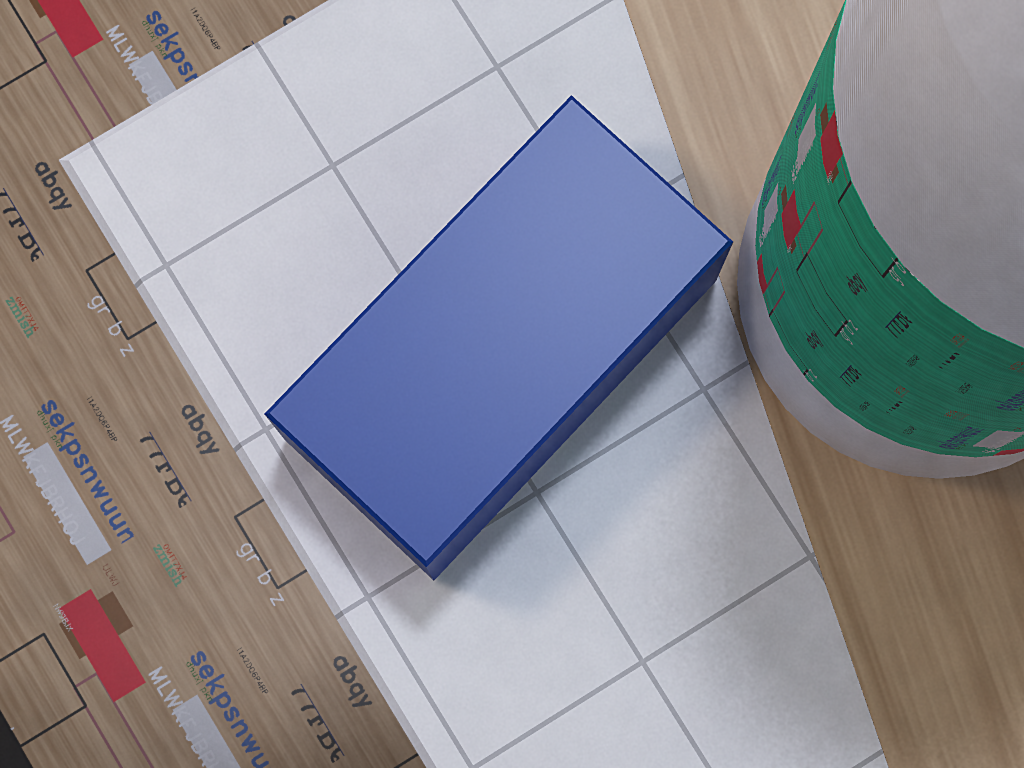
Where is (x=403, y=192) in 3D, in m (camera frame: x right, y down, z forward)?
(-0.025, -0.043, 0.508)

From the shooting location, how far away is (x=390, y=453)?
45.6 cm

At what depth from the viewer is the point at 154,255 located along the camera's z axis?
50.6 cm

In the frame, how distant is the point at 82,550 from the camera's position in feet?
4.141

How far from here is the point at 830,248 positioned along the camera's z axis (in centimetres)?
38.2

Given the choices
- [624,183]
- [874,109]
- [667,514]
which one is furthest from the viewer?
[667,514]

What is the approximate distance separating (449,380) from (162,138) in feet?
0.331

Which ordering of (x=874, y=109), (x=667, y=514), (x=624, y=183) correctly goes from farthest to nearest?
(x=667, y=514) > (x=624, y=183) > (x=874, y=109)

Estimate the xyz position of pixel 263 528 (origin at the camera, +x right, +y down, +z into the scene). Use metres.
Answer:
(-0.140, 0.081, 1.264)

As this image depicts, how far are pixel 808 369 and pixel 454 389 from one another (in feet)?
0.235

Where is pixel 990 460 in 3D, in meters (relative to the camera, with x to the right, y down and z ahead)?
(0.100, 0.016, 0.468)

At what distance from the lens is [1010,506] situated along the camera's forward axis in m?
0.497

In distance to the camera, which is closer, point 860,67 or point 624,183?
point 860,67

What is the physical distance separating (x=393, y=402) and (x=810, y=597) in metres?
0.106

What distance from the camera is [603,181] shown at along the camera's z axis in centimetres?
46.4

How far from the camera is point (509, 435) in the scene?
456mm

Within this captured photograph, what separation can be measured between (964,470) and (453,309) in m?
0.117

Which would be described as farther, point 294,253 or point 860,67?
point 294,253

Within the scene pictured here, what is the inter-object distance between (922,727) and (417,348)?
0.139 meters

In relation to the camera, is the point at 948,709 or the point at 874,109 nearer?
the point at 874,109

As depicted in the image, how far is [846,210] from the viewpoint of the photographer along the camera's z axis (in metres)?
0.360

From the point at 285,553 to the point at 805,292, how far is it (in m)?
0.871

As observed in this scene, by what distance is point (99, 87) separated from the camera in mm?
1303
